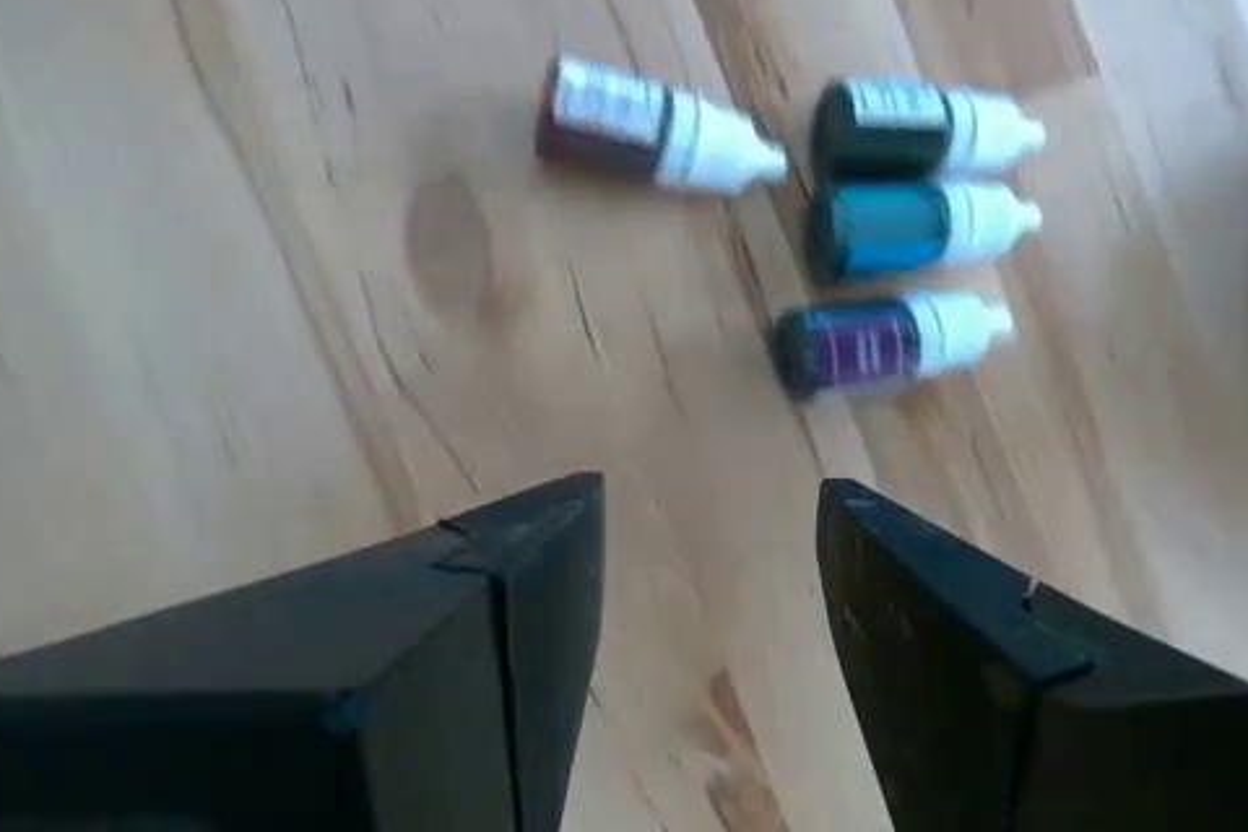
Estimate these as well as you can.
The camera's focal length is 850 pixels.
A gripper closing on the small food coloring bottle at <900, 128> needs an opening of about 2 cm.
